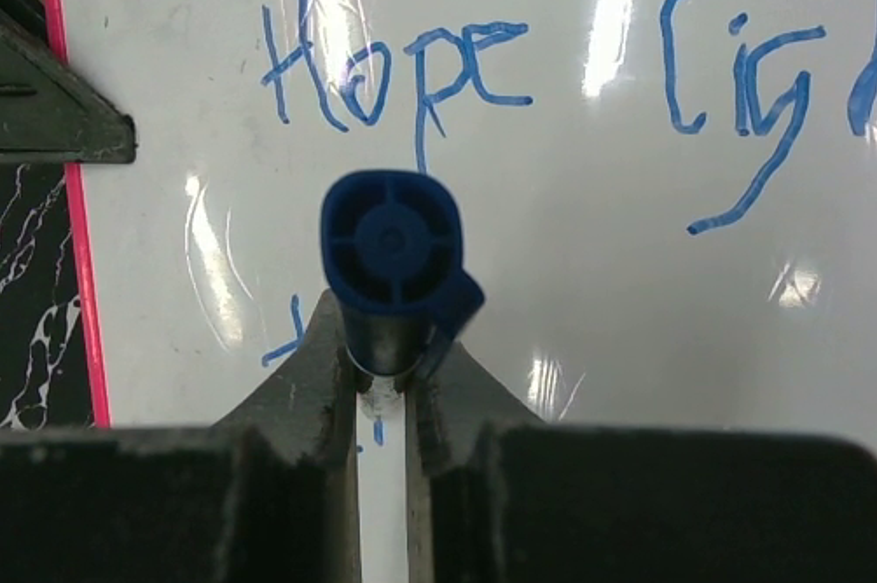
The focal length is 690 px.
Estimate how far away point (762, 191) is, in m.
0.172
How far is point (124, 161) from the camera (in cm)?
22.6
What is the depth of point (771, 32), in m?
0.167
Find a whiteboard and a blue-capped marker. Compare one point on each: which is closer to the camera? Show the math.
Whiteboard: pixel (645, 21), depth ≈ 17.5 cm
Blue-capped marker: pixel (406, 292), depth ≈ 6.7 cm
Depths: 6.7 < 17.5
Closer to the camera: blue-capped marker
